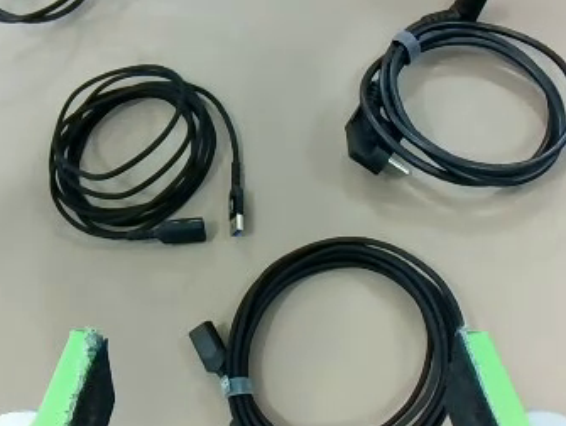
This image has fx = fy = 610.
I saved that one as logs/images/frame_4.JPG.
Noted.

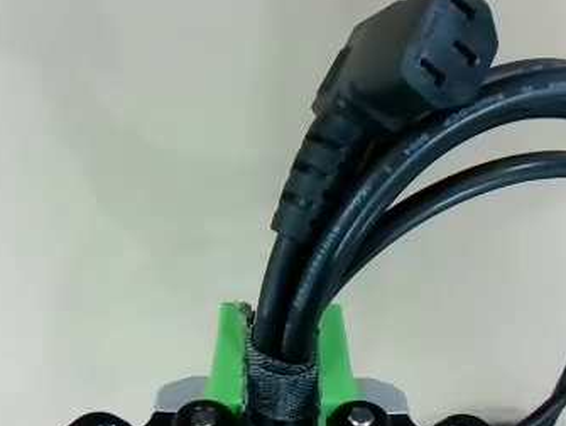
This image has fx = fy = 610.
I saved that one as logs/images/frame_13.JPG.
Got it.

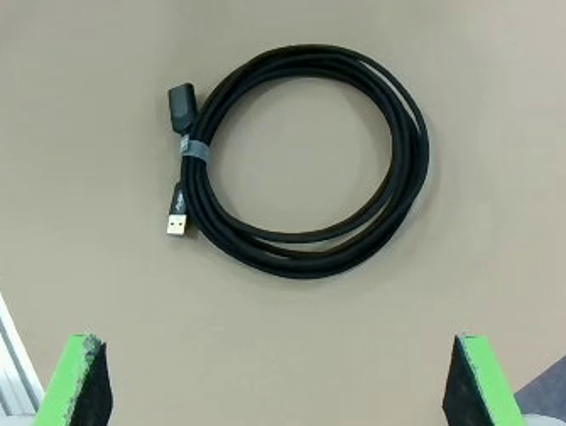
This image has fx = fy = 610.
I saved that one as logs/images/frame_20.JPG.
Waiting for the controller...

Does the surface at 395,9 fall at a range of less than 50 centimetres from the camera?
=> Yes.
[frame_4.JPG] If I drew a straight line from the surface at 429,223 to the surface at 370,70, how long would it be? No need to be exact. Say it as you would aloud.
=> Twelve centimetres.
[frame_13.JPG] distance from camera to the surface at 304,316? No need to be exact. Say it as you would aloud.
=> Thirteen centimetres.
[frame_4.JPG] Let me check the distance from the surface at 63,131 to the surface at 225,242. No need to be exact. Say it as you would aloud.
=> Seventeen centimetres.
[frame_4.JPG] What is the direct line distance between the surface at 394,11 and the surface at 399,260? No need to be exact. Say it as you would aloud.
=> Twenty-two centimetres.
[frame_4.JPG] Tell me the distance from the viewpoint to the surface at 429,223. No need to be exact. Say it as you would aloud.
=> Forty-one centimetres.
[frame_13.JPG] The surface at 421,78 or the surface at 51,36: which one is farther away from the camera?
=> The surface at 51,36.
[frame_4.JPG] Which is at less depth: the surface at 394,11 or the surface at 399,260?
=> The surface at 399,260.
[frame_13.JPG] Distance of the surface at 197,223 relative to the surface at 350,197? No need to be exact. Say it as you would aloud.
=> Seventeen centimetres.
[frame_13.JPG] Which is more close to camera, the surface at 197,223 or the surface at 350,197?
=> The surface at 350,197.
